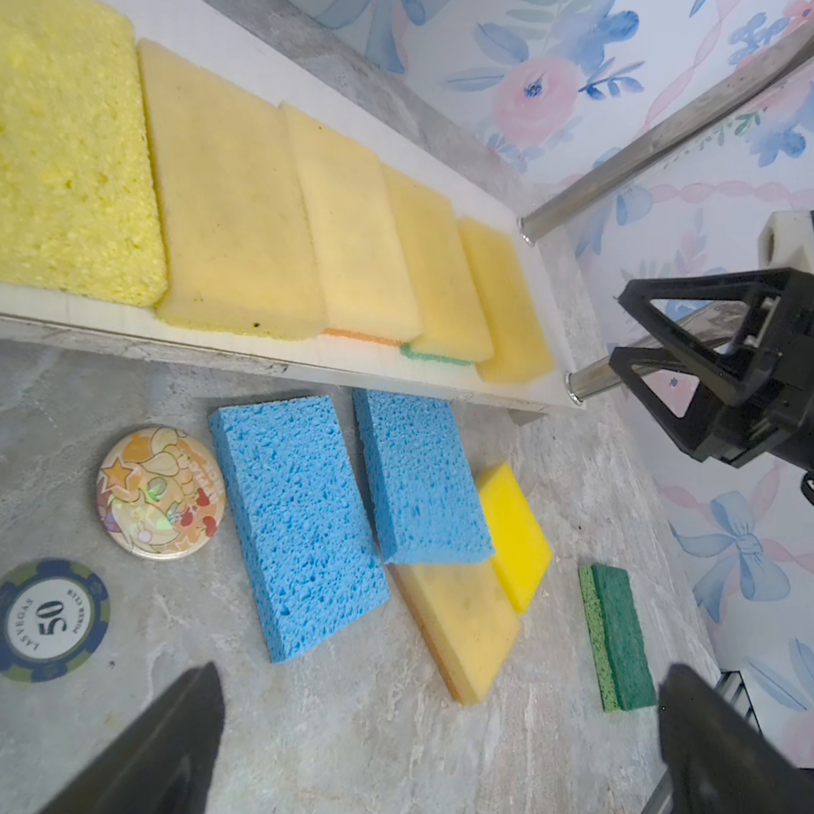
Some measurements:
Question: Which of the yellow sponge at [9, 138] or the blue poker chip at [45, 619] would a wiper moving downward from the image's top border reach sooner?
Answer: the yellow sponge

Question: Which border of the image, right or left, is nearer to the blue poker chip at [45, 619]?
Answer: left

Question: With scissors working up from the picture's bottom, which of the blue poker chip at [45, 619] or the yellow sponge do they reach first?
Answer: the blue poker chip

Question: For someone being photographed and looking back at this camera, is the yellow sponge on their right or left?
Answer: right

